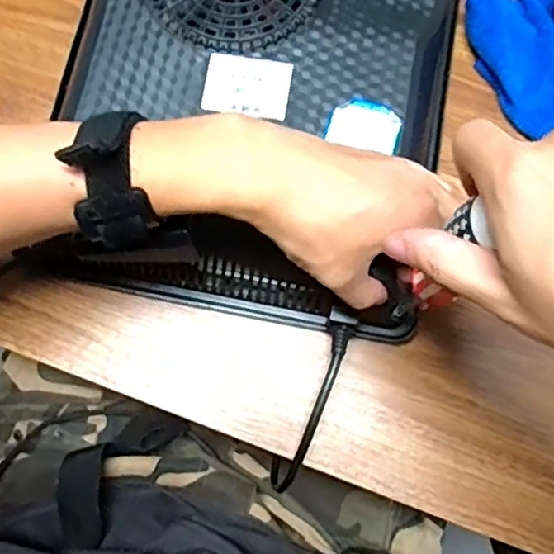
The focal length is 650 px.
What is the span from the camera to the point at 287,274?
1.323 ft

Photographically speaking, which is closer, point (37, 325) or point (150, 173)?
point (150, 173)

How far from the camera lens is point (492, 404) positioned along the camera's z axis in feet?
1.420

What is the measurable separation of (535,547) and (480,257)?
0.259m

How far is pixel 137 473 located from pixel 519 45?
0.449 m

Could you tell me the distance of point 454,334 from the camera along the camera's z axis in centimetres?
44.2

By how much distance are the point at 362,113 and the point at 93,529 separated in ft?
1.190

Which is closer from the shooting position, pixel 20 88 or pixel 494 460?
pixel 494 460

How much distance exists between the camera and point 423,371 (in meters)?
0.437

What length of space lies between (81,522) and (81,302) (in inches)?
6.81

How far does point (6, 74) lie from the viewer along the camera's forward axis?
478 mm

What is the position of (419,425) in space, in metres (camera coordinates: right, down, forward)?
(0.092, 0.097, 0.429)

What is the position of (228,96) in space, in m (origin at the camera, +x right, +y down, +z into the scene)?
(-0.032, -0.120, 0.421)

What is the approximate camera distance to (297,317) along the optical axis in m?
0.431

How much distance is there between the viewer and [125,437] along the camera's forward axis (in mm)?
585

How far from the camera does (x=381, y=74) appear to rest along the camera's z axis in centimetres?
42.4

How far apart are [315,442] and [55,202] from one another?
229 millimetres

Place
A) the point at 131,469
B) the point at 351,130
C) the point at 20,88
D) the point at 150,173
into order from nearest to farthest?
the point at 150,173 < the point at 351,130 < the point at 20,88 < the point at 131,469

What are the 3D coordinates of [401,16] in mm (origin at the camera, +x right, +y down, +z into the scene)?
(86, -180, 443)

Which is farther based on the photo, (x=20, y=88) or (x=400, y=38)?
(x=20, y=88)

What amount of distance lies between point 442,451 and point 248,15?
31.7 cm

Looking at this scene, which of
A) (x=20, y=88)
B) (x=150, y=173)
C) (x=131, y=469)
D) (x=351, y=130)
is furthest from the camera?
(x=131, y=469)

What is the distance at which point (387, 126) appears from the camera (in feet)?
1.363
